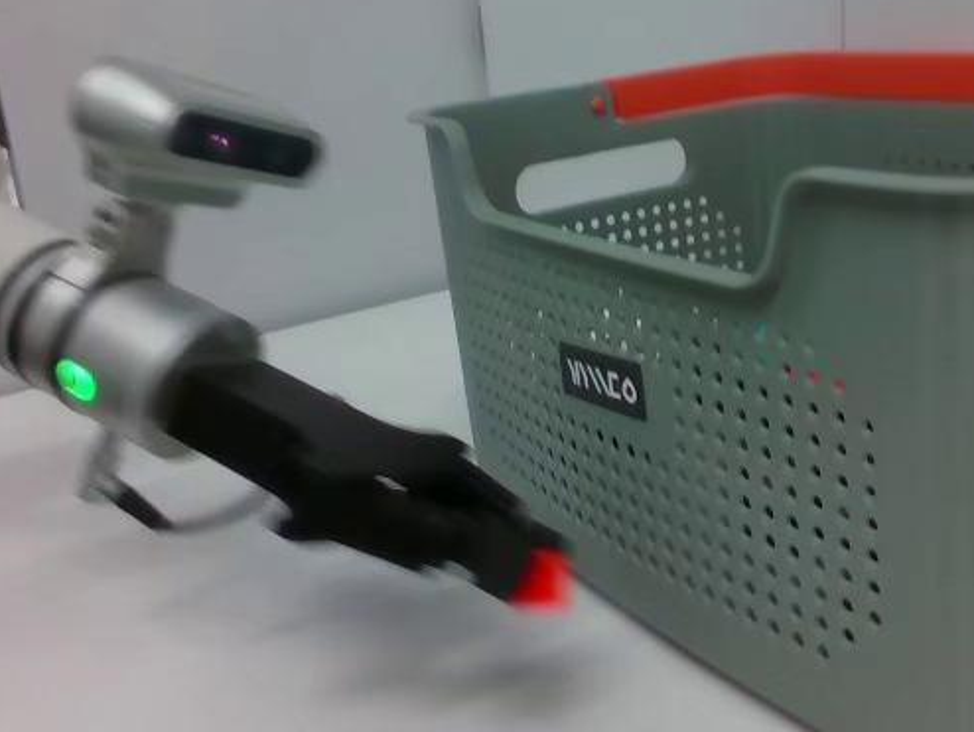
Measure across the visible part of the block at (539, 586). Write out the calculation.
True size ≈ 2.1 cm
Edge pixels: (539, 549), (539, 608)
Size in the image = 608 - 549 = 59 px
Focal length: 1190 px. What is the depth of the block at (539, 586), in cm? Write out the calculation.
Distance = focal length · true size / size in the image = 1190 · 2.1 / 59 = 42.4 cm
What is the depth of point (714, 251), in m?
0.690
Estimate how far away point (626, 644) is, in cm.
47.9
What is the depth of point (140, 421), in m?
0.468
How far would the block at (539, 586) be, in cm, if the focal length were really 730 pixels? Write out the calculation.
Distance = focal length · true size / size in the image = 730 · 2.1 / 59 = 26.0 cm
